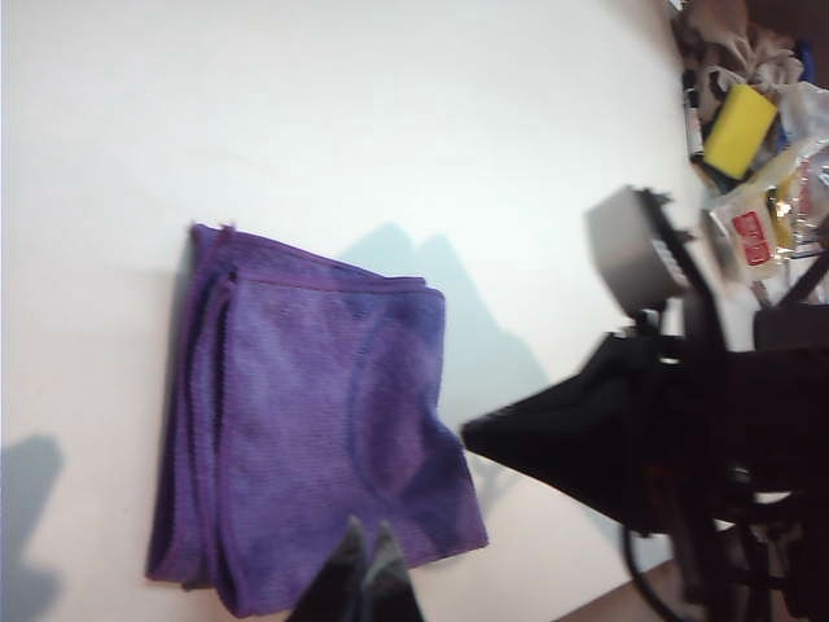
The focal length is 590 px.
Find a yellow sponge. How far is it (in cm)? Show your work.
Pixel: (741, 130)
Opposite edges: (715, 119), (762, 143)
Apparent size = √((762 − 715)² + (143 − 119)²) = 53 px
True size ≈ 7.3 cm
Depth = focal length × true size / apparent size = 590 × 7.3 / 53 = 81.3 cm
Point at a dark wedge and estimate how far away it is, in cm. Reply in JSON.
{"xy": [469, 432], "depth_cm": 27.2}
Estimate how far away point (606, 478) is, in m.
0.242
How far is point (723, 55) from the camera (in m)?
0.804
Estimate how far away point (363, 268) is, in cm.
32.9
